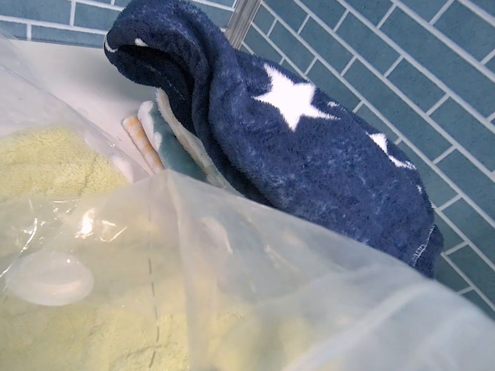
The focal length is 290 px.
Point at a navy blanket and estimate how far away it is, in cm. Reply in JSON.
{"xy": [291, 148], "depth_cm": 24.8}
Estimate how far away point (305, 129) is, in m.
0.267
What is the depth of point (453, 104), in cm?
43.8
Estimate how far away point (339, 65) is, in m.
0.535
